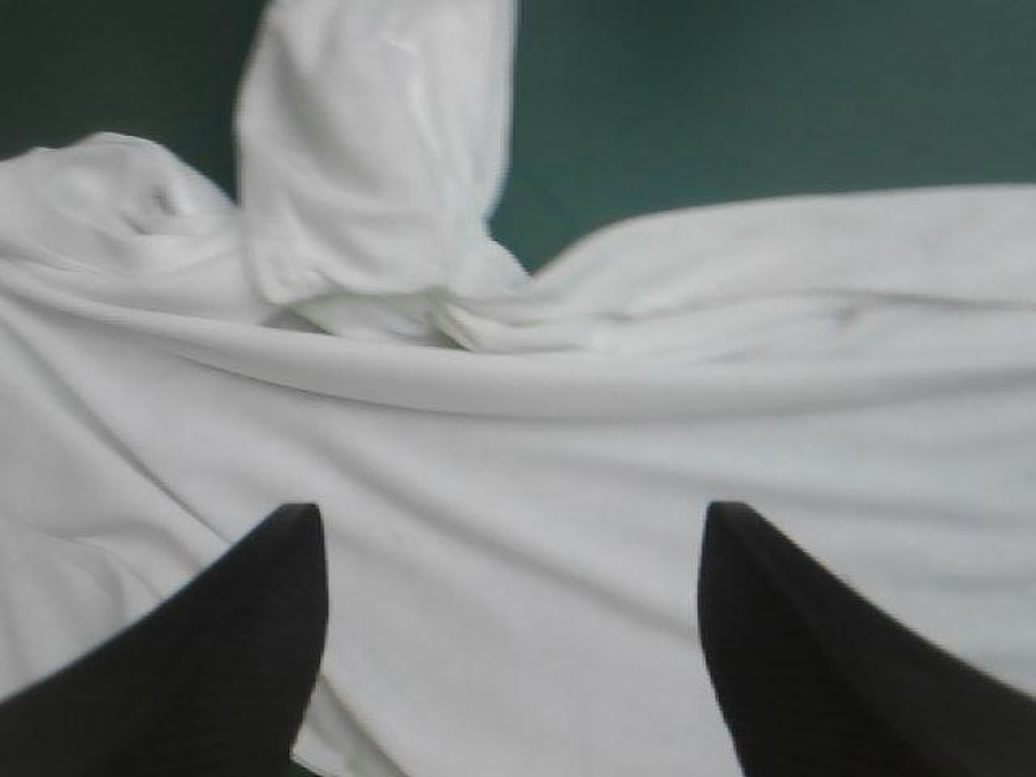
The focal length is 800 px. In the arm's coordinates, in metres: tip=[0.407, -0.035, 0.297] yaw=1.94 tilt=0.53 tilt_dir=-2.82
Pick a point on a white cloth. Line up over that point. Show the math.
White cloth: pixel (818, 360)
Spot straight below the gripper: (504, 509)
Error right in the image ≈ 0.136 m
Error up in the image ≈ 0.060 m
Image right, in the arm's axes = (cos(yaw), sin(yaw)) = (cos(1.94), sin(1.94)) = (-0.361, 0.933)
Image up, in the arm's axes = (-sin(yaw), cos(yaw)) = (-0.933, -0.361)
Move = error right · image right + error up · image up = 0.136 · (-0.361, 0.933) + 0.060 · (-0.933, -0.361) = (-0.105, 0.105) m
Target = tip + move = (0.407, -0.035) + (-0.105, 0.105) = (0.302, 0.070) m
Distance to move = √((-0.105)² + 0.105²) = 0.148 m
Lined up already (within 0.02 m)? 0.148 ≥ 0.02, so no
